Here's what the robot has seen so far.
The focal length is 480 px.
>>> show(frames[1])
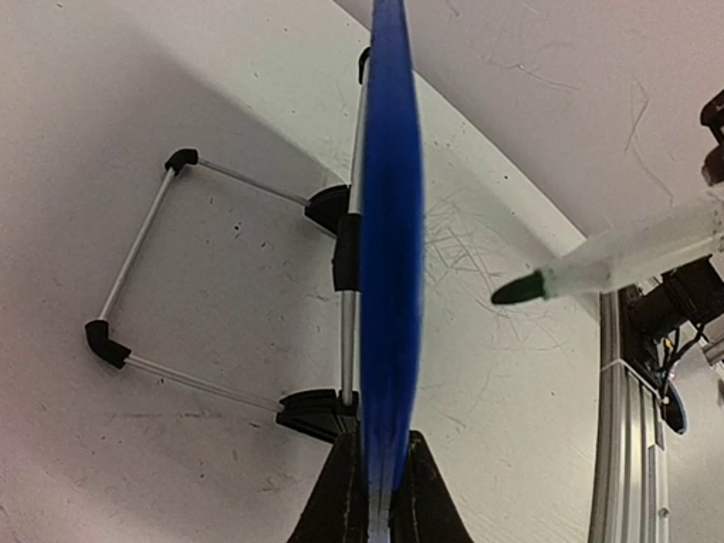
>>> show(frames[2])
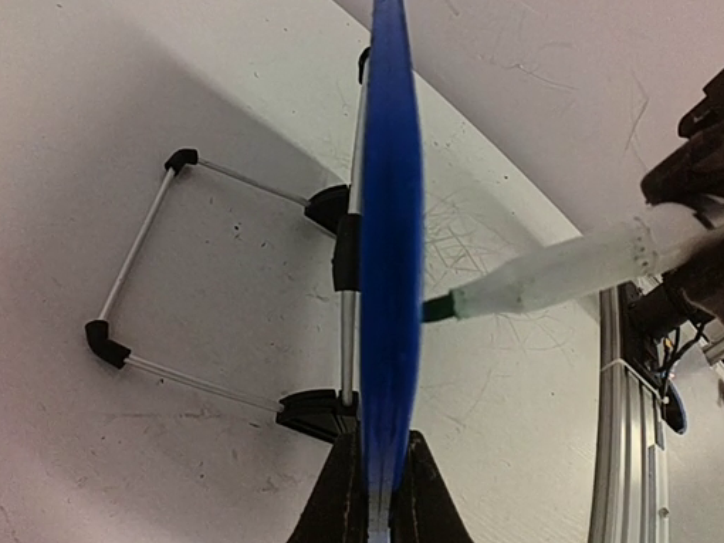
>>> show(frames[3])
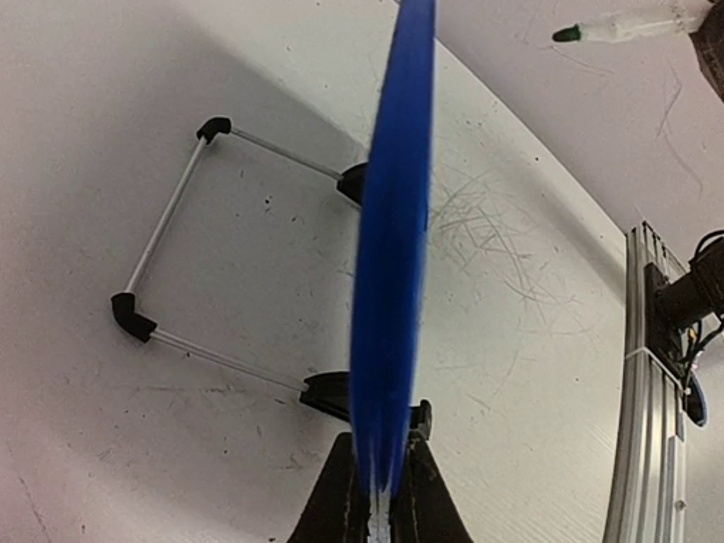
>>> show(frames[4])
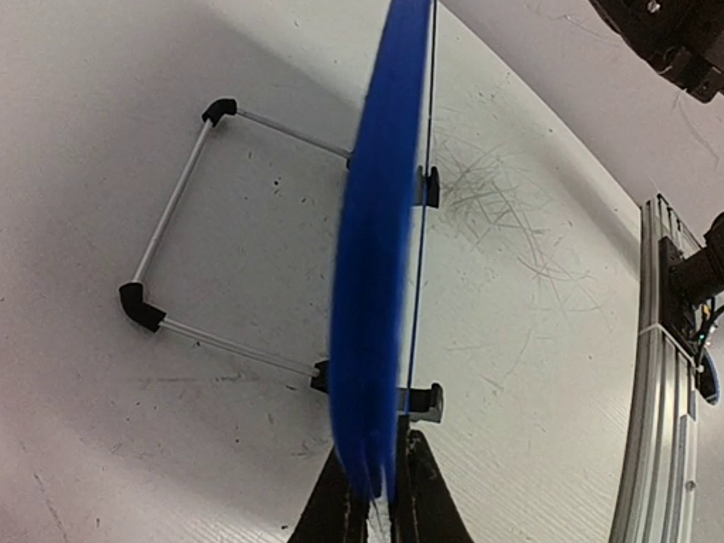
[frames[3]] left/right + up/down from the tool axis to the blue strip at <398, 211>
Translate 0.1 centimeters right and 6.2 centimeters up.

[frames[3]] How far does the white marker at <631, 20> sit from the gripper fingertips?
Close to 11.3 centimeters.

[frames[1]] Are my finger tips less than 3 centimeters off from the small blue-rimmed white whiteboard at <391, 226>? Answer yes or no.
no

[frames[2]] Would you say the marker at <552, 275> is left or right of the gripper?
The answer is right.

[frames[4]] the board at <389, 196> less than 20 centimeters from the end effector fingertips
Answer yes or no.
yes

